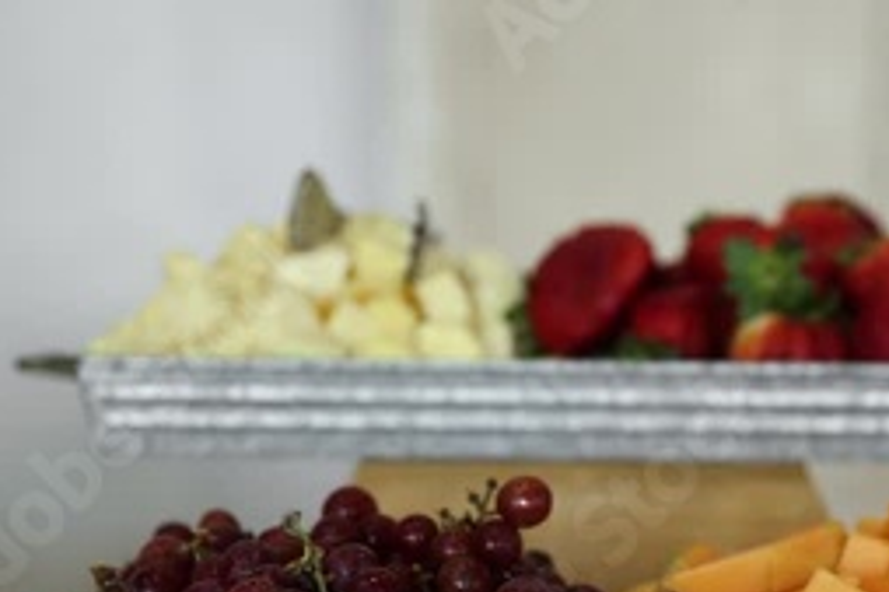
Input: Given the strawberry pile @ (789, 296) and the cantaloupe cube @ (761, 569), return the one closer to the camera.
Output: the cantaloupe cube
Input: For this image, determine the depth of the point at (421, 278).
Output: 1.26 meters
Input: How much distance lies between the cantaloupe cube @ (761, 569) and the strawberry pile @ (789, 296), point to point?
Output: 0.37 meters
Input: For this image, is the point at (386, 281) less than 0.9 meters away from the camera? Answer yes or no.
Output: no
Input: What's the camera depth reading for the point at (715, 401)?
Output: 1.16 meters
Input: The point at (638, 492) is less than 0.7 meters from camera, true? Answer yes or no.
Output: no
